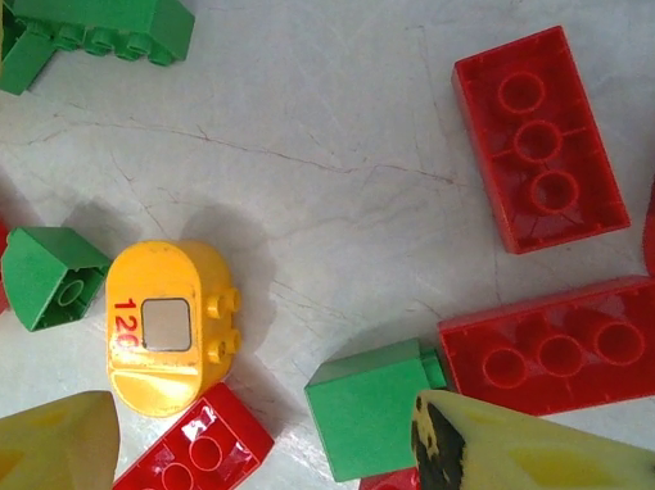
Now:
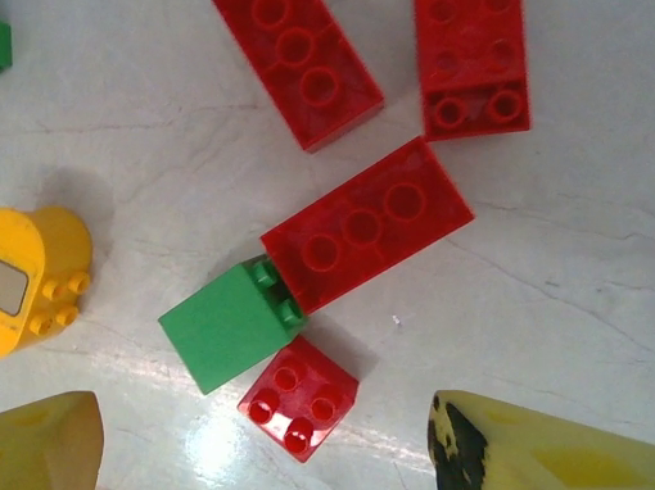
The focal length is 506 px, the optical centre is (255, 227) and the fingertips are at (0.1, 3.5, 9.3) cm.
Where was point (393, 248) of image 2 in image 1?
[590, 388]
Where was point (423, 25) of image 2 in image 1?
out of view
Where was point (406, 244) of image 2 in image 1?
[606, 389]
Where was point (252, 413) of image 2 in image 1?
out of view
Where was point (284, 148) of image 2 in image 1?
[473, 235]
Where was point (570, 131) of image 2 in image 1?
out of view
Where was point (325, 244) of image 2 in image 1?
[512, 359]
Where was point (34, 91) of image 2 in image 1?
[202, 93]
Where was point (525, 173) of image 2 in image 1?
out of view
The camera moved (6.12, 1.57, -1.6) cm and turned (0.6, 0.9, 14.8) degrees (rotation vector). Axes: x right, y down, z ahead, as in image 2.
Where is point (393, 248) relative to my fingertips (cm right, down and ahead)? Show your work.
In image 1: (590, 388)
Lens distortion: small
Without the rotation = (590, 388) rotated by (-0.6, -0.9, -14.8) degrees = (610, 303)
Parallax in x = 610 - 393 = 217 px
Pixels from centre = 610 - 255 = 355 px
Depth = (focal length × move right - pixels from centre × move ahead) / parallax = (506 × 6.12 - 355 × (-1.6)) / 217 = (3096.72 - (-568)) / 217 = 3664.72 / 217 = 16.9 cm
Right of the camera = (x - centre x) × depth / focal length = (393 - 255) × 16.9 / 506 = 4.6 cm
Down from the camera = (y - centre y) × depth / focal length = (248 - 227) × 16.9 / 506 = 0.7 cm
From the fingertips = (right, down, depth) - fingertips = (4.6, 0.7, 16.9) - (0.1, 3.5, 9.3) = (4.5, -2.8, 7.6) cm
Would the fingertips close on that exact spot? no
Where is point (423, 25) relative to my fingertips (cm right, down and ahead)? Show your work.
In image 1: out of view, so can't triangulate
Depth ≈ 16.1 cm
Right of the camera = (x - centre x) × depth / focal length = (423 - 255) × 16.1 / 506 = 5.3 cm
Down from the camera = (y - centre y) × depth / focal length = (25 - 227) × 16.1 / 506 = -6.4 cm
From the fingertips = (right, down, depth) - fingertips = (5.3, -6.4, 16.1) - (0.1, 3.5, 9.3) = (5.2, -9.9, 6.8) cm
Would the fingertips close on that exact spot? no
